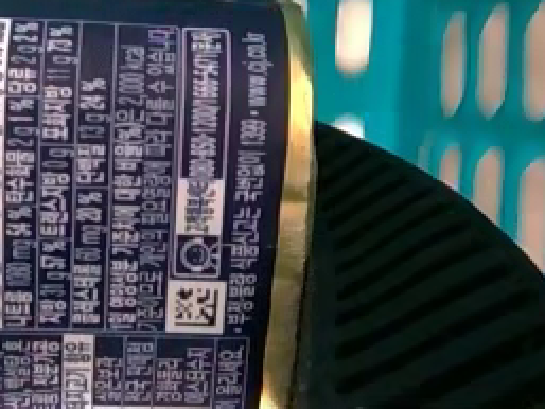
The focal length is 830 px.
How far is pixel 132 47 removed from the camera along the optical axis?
92mm

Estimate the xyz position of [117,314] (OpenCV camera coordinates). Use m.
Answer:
(-0.018, 0.013, 0.098)

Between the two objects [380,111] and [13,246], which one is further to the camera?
[380,111]

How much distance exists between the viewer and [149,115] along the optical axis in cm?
9.3

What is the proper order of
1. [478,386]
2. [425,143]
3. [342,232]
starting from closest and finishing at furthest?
1. [478,386]
2. [342,232]
3. [425,143]

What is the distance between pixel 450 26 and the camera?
221 millimetres

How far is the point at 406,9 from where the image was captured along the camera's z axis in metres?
0.24

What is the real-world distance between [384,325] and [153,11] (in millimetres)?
44

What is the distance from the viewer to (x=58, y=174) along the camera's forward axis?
0.09m

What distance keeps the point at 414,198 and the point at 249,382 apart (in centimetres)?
3.4

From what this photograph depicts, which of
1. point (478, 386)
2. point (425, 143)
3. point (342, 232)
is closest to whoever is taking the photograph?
point (478, 386)

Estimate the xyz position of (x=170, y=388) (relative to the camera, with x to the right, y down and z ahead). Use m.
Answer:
(-0.013, 0.022, 0.103)

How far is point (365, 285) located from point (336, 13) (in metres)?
0.15

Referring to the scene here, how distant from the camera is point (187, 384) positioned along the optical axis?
10.3 cm

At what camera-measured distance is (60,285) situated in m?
0.10

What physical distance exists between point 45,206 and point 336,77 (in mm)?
157

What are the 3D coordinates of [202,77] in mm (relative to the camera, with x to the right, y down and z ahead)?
(-8, -15, 94)

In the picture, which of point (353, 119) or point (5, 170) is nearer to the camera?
point (5, 170)

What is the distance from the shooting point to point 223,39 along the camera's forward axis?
0.311ft

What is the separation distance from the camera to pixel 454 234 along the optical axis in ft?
0.36

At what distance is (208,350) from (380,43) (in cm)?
15.7
